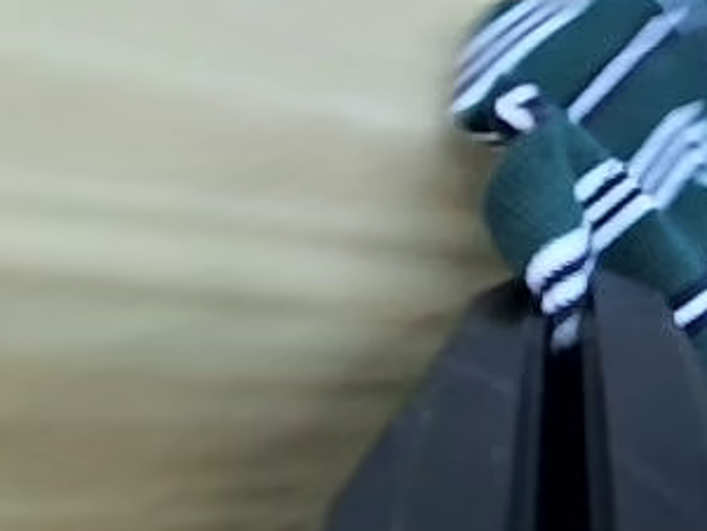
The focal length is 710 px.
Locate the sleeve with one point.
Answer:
(597, 163)

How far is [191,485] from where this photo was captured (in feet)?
0.328

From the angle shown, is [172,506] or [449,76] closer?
[172,506]

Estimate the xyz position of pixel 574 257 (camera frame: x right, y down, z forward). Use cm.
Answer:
(2.6, -0.1, 8.2)

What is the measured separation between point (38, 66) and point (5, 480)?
0.061m

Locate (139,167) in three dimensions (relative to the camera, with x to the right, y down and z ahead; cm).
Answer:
(-3.1, -1.5, 11.7)

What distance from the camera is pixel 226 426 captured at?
10.4 cm

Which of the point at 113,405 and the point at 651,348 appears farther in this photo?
the point at 113,405

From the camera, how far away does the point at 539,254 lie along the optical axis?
0.083 m

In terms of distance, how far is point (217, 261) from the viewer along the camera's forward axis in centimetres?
11.3

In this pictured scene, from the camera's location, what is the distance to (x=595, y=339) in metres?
0.070

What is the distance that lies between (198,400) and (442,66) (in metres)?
0.078

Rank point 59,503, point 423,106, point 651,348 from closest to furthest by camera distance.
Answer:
1. point 651,348
2. point 59,503
3. point 423,106

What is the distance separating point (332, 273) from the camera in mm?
116

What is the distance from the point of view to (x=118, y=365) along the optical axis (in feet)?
0.341

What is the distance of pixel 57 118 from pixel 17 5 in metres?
0.021

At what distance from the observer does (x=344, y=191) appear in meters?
0.123

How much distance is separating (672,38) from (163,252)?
0.355 feet
